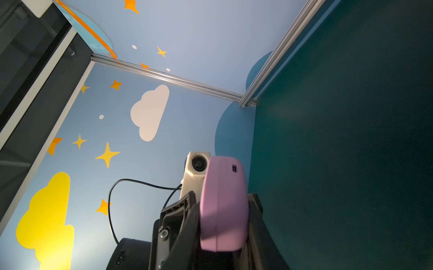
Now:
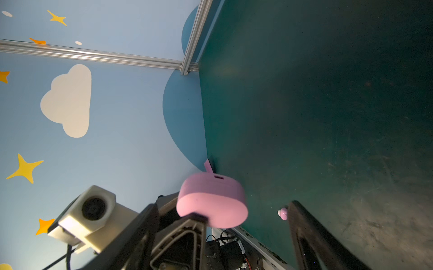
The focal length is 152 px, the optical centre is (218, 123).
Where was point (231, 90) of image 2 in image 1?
[290, 134]
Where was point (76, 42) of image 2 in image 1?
[166, 69]
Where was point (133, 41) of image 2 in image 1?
[207, 73]
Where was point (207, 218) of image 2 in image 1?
moved
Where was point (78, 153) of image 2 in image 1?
[142, 153]
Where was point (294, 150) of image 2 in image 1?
[373, 232]
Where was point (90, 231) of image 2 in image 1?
moved
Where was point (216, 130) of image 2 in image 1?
[264, 169]
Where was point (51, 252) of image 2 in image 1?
[101, 231]
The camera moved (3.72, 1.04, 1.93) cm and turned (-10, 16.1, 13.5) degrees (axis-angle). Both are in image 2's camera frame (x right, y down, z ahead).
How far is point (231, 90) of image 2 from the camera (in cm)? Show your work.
Match in image 1: (290, 134)
Lens distortion: small
Corrected for the turn = (290, 134) rotated by (10, -16.1, -13.5) degrees = (241, 97)
Parallax in x = 241 - 231 = 10 px
Pixels from centre = 241 - 218 = 23 px
Depth = (focal length × move right - pixels from centre × move ahead) / parallax = (152 × 3.72 - 23 × 1.93) / 10 = (565.44 - 44.39) / 10 = 521.05 / 10 = 52.1 cm
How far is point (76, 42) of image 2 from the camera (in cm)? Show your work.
Match in image 1: (166, 69)
Lens distortion: small, but non-square pixels can throw off triangulation
Depth by eye ≈ 62.4 cm
